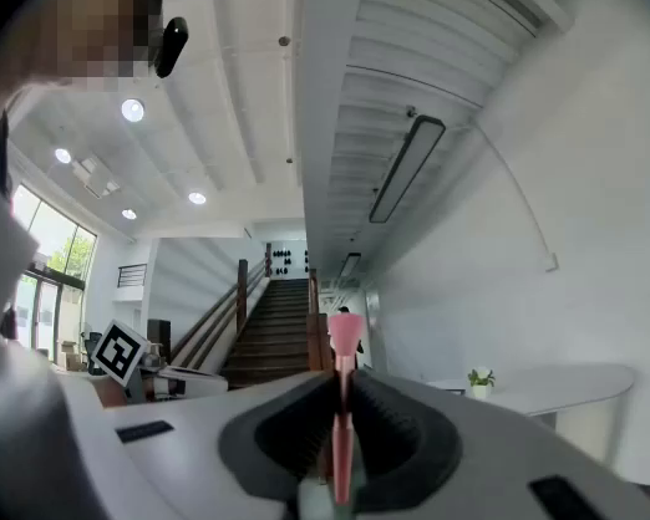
**Question:** Who's farther from the camera here, the point at <430, 240> or the slim pink stick at <343, 449>?
**Answer:** the point at <430, 240>

**Question:** For this image, determine the depth of the point at <415, 223>.
**Answer:** about 2.25 m

**Question:** whats closer to the camera the point at <452, 341> or the point at <285, 113>
**Answer:** the point at <452, 341>

**Question:** Where along the depth axis is the point at <417, 205>, counting from the camera?
**Answer:** about 2.17 m

**Question:** what is distance of the point at <489, 153> to the camera
**Answer:** about 1.04 m

**Question:** Tell me how far into the scene the point at <280, 115> sits, measured from the camera.
**Answer:** about 4.13 m

**Question:** How far is the point at <489, 153> away from the slim pink stick at <343, 449>?
**Answer:** about 1.84 m

**Question:** In the actual world, the point at <415, 223> is how far from the point at <285, 113>?
**Answer:** about 4.25 m

